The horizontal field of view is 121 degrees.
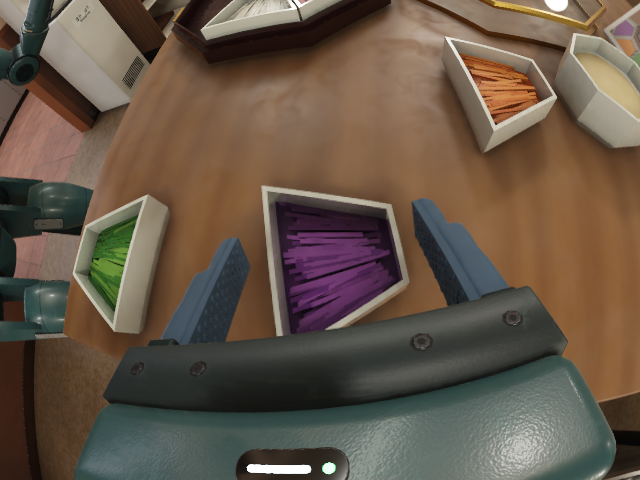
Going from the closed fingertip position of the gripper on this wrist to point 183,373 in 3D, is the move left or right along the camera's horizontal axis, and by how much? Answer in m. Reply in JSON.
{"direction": "left", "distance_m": 0.036}

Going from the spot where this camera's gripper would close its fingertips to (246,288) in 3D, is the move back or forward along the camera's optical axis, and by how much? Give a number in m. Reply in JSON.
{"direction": "forward", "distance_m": 0.047}

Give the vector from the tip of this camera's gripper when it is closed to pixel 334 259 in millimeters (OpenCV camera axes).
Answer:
(5, 13, 19)

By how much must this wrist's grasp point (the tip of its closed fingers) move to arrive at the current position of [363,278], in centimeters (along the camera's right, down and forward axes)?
(2.1, 2.4, 1.4)

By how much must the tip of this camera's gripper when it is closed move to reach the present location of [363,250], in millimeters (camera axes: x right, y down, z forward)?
(21, 8, 17)

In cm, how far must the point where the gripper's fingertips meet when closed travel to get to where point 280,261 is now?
4.1

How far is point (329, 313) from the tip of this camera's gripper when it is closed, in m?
0.044

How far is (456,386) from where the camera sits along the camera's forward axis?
0.047m

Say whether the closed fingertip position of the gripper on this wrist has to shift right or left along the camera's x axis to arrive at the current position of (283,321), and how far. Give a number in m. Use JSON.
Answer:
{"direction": "left", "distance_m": 0.023}

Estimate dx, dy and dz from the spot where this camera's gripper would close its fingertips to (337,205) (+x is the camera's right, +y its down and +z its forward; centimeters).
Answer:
(0.7, -1.8, 2.3)

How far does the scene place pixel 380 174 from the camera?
0.677 feet

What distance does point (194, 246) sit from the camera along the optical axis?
218 mm

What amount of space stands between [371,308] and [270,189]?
0.091m

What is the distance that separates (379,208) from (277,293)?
7.2 centimetres

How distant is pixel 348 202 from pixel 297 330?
0.252 ft

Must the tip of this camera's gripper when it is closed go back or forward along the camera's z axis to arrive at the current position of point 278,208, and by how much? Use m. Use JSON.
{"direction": "forward", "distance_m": 0.039}

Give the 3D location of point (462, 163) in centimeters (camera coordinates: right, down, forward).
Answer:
(10.2, -5.5, 19.7)

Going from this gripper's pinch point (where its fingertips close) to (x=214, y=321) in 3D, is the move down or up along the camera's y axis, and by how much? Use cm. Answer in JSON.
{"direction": "down", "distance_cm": 3.4}

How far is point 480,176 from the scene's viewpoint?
192 mm

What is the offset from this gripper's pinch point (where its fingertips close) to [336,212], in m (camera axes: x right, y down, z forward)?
(0.007, -0.014, 0.028)
